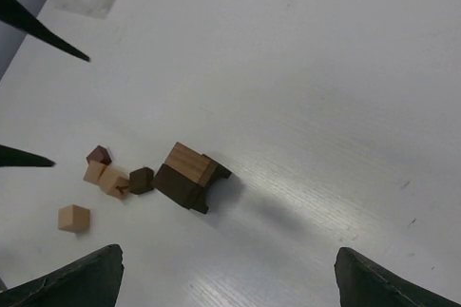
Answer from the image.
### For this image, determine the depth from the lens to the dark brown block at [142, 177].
487 mm

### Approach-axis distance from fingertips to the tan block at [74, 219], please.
233 mm

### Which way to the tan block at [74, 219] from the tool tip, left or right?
Left

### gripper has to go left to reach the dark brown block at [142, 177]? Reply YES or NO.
YES

